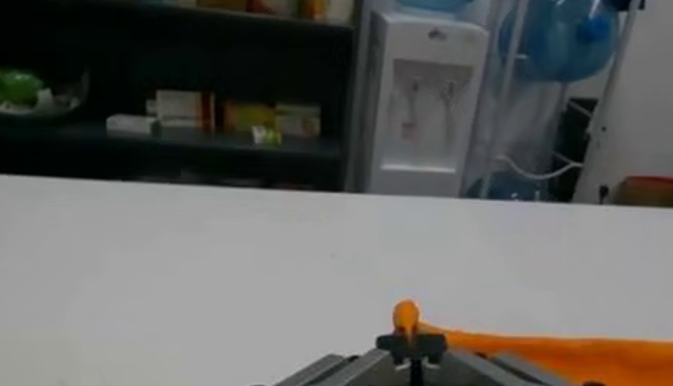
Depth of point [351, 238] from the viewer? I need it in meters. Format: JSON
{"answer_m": 0.443}
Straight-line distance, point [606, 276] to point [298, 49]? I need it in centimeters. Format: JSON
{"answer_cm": 147.6}
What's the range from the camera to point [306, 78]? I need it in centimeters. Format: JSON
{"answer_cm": 178.0}
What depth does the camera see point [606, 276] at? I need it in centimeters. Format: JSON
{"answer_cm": 41.5}
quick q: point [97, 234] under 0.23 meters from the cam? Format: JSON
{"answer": false}
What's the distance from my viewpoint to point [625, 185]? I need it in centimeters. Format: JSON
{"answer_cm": 200.5}
